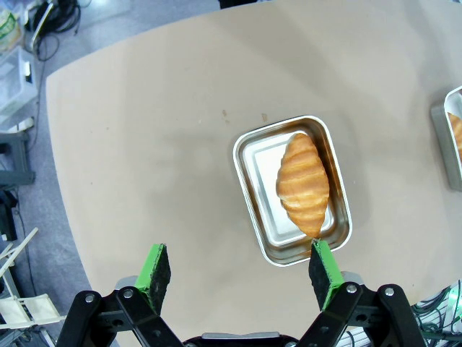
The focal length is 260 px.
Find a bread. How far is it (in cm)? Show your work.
Position in the image: (302, 184)
Edges: (302, 134), (302, 231)
Apparent size = 231 − 134 = 97 px
Physical size ≈ 13.5 cm
Distance from the camera = focal length × physical size ÷ apparent size = 260 × 13.5 ÷ 97 = 36.2 cm
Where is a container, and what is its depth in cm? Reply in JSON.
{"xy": [258, 150], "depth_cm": 36.8}
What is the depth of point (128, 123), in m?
0.38
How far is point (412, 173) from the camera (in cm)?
36.2
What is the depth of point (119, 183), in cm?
39.0
